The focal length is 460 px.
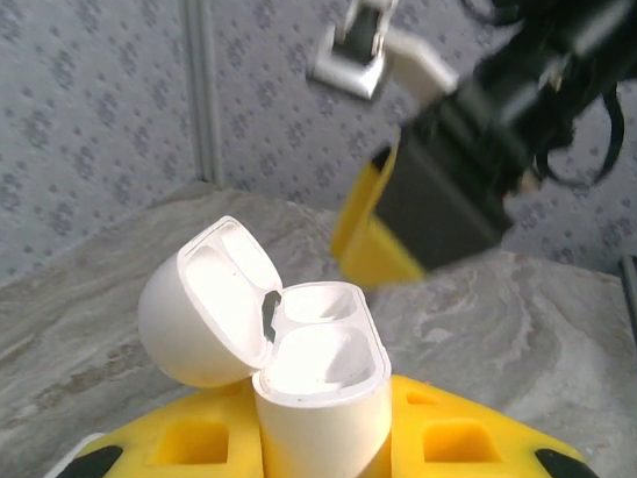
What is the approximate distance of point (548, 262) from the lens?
640 mm

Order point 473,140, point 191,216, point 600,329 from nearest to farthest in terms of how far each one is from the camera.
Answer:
1. point 473,140
2. point 600,329
3. point 191,216

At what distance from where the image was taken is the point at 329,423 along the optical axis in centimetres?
6.1

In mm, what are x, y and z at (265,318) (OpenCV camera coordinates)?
(-9, 14, 81)

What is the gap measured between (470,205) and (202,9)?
73.0 centimetres

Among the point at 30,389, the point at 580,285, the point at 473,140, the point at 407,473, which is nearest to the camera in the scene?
the point at 407,473

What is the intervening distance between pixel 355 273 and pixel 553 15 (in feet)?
0.525

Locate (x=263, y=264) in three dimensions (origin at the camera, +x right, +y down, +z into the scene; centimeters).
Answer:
(-1.2, 0.5, 9.8)

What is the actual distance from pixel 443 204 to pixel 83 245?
0.597m

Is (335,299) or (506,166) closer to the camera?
(335,299)

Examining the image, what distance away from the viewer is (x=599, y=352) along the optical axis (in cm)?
48.5

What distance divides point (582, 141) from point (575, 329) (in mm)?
270

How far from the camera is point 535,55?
0.217 m

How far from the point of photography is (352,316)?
0.083 metres

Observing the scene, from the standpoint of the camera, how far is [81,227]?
0.677 m

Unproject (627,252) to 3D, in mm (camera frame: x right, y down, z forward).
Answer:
(455, 21, 664)

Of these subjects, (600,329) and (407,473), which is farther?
(600,329)

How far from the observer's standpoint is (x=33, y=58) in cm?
55.6

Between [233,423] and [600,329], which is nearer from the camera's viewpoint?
[233,423]

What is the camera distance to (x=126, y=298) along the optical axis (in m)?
0.546

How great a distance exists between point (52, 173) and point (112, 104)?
0.465 feet

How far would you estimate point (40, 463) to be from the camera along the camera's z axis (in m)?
0.361

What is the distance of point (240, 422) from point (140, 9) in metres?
0.769
